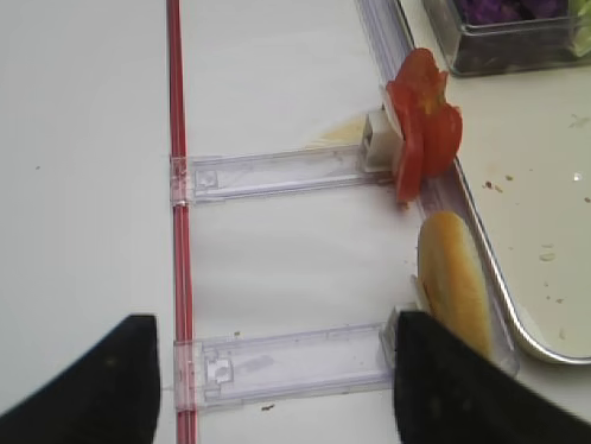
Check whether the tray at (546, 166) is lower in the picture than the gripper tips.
no
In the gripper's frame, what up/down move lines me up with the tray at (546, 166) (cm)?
4.2cm down
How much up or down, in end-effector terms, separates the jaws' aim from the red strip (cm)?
15.1cm down
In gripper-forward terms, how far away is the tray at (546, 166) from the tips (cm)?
about 28.2cm
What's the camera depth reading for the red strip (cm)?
about 31.3cm
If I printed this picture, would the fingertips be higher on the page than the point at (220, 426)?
yes
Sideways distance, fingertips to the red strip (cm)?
4.6cm left
